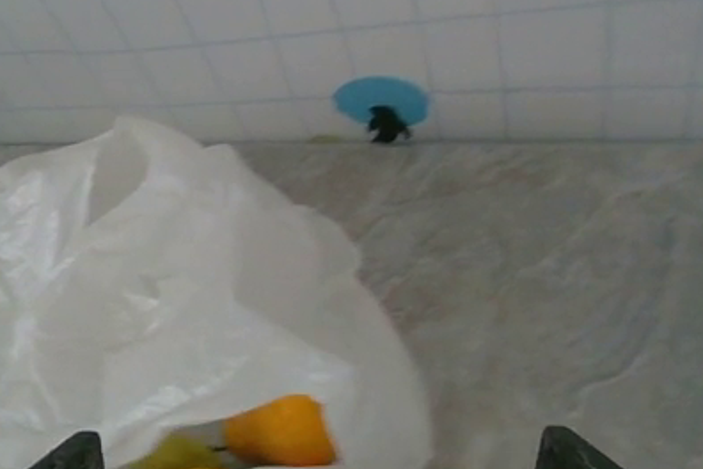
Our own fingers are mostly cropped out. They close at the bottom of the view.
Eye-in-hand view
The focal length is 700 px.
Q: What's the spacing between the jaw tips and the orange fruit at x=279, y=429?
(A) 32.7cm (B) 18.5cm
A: (A) 32.7cm
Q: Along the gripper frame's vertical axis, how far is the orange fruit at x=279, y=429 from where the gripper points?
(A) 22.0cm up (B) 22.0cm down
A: (B) 22.0cm down
